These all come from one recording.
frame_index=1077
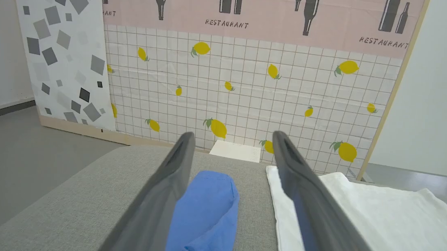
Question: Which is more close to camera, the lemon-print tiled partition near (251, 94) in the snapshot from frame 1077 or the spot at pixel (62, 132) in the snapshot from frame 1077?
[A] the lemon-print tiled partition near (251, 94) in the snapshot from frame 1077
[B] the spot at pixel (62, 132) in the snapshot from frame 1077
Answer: [A]

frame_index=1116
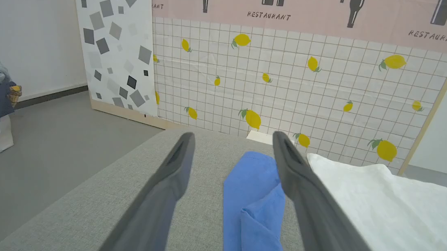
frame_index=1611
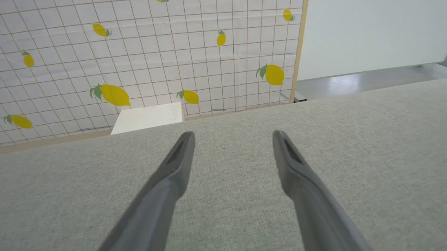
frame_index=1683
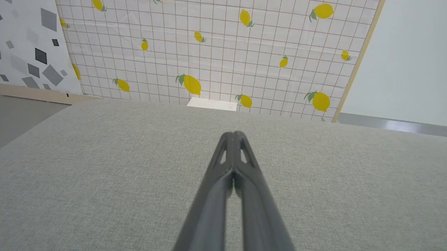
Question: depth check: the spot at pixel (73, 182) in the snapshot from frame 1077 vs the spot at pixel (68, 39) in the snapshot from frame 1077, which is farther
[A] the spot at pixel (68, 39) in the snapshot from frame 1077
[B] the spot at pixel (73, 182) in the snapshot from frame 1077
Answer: [A]

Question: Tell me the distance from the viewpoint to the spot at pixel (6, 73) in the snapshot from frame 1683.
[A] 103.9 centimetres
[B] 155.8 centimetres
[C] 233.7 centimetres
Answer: [A]

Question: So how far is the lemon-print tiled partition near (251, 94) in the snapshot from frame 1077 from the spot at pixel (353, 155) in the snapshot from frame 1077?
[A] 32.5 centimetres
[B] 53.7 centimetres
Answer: [B]

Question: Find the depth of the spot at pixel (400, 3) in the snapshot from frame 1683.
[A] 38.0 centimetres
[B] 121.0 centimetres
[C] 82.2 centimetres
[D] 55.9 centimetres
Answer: [C]

